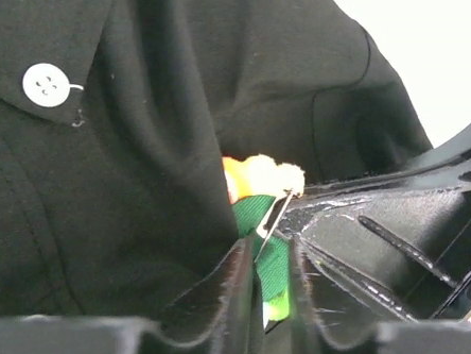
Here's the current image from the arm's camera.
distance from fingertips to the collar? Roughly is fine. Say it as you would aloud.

one hundred two millimetres

